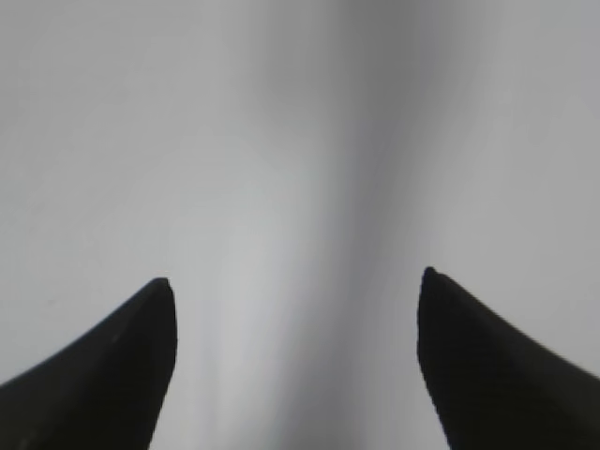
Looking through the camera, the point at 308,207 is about 12in away.
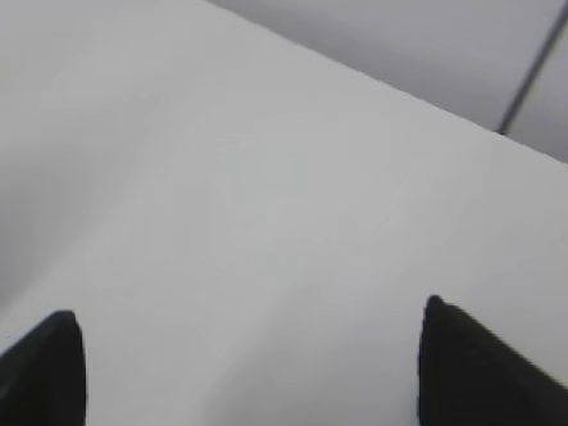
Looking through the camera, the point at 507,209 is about 11in away.
